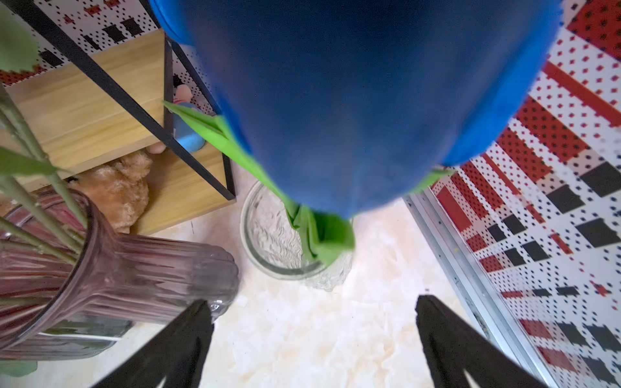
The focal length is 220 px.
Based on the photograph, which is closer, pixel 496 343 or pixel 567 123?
pixel 567 123

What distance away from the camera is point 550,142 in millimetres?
186

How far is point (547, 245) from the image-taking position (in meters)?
0.22

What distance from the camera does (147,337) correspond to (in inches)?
12.43

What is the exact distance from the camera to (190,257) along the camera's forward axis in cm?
24.5

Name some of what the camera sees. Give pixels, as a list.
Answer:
- clear vase (246, 231)

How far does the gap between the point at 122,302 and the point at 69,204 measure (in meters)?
0.08

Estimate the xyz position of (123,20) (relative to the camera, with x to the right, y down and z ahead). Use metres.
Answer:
(-0.306, -0.256, 0.350)

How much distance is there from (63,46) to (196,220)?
27.2 centimetres

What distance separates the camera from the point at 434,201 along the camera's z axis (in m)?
0.38

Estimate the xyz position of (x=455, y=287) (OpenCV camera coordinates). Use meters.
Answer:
(0.188, 0.119, 0.285)

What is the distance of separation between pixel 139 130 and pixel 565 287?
0.47 metres

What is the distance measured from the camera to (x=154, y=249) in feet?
0.68

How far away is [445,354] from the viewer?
7.9 cm

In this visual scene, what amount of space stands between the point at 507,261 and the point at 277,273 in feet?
1.02

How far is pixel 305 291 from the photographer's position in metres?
0.31

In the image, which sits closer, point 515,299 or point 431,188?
point 515,299

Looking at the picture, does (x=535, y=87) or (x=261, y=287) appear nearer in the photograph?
(x=535, y=87)
